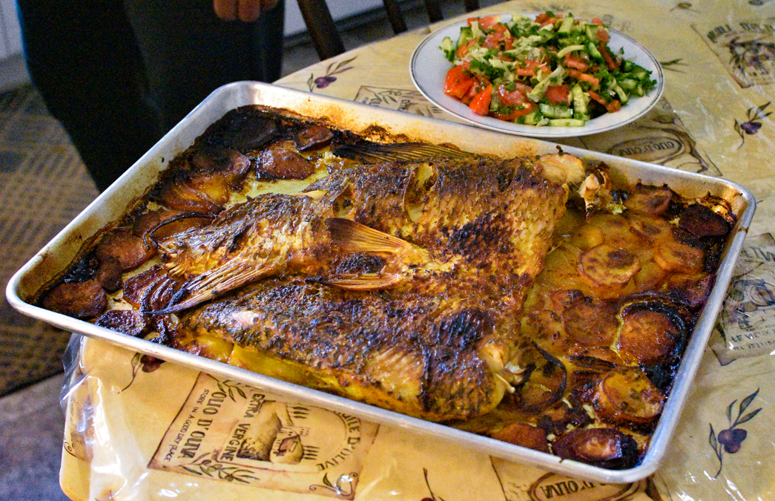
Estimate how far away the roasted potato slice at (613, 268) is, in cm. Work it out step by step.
Edge pixels: (578, 265), (639, 265)
Physical span ≈ 4.6 cm
Span in pixels = 639 − 578 = 61 px
Focal length ≈ 820 px
Depth = focal length × physical span / span in pixels = 820 × 4.6 / 61 = 61.8 cm
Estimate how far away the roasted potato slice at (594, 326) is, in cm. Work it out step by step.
Edge pixels: (563, 323), (618, 323)
Physical span ≈ 4.0 cm
Span in pixels = 618 − 563 = 55 px
Depth = focal length × physical span / span in pixels = 820 × 4.0 / 55 = 59.6 cm
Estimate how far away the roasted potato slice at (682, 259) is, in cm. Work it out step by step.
Edge pixels: (655, 249), (703, 264)
Physical span ≈ 3.9 cm
Span in pixels = √((703 − 655)² + (264 − 249)²) = 50 px
Depth = focal length × physical span / span in pixels = 820 × 3.9 / 50 = 64.0 cm
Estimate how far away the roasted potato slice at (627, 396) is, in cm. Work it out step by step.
Edge pixels: (593, 396), (663, 396)
Physical span ≈ 4.7 cm
Span in pixels = 663 − 593 = 70 px
Depth = focal length × physical span / span in pixels = 820 × 4.7 / 70 = 55.1 cm
